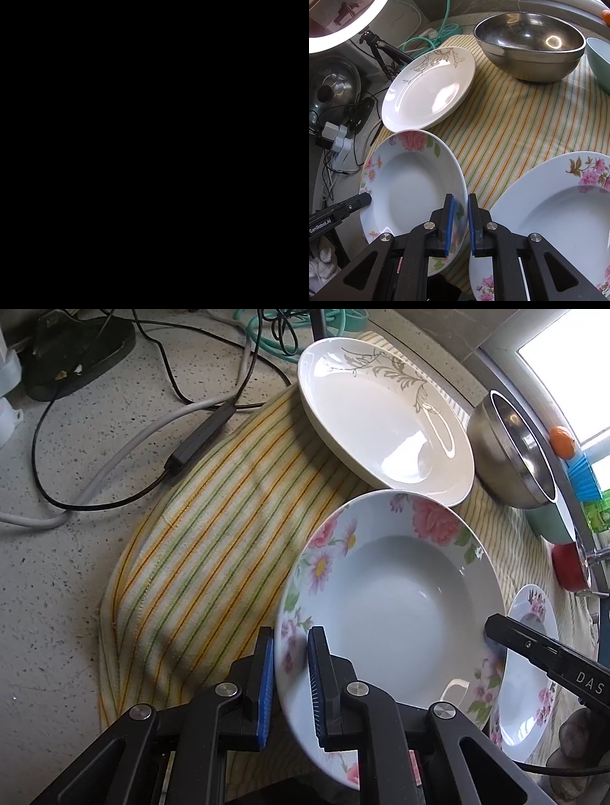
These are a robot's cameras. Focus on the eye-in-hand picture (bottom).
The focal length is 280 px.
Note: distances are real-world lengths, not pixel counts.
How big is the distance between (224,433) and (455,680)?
0.831ft

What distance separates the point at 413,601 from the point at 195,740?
15.7cm

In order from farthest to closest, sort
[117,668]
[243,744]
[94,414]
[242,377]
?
[242,377], [94,414], [117,668], [243,744]

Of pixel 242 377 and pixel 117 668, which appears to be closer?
pixel 117 668

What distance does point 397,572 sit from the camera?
0.17 metres

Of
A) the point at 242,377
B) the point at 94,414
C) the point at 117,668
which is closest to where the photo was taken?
the point at 117,668

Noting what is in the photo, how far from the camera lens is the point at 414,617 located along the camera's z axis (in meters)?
0.17

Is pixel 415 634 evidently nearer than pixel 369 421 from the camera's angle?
Yes

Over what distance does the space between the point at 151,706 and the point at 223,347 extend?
314 millimetres

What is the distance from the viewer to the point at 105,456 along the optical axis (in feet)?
0.53

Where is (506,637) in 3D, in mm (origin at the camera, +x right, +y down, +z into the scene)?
(140, 54, 153)

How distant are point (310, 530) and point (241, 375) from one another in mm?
169

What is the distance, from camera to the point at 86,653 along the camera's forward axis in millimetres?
128

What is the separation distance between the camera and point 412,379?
238 millimetres

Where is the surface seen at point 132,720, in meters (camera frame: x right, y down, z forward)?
(-0.047, 0.045, 0.057)

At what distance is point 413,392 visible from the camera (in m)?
0.24

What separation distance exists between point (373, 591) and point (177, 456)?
0.486ft

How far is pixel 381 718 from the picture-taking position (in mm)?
65

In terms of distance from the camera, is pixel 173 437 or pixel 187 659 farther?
pixel 173 437

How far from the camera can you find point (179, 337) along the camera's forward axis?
21.2 cm

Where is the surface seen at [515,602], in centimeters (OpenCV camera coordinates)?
(19.6, 4.1, 20.6)

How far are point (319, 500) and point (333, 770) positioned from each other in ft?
0.51

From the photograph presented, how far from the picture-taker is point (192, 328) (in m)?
0.22
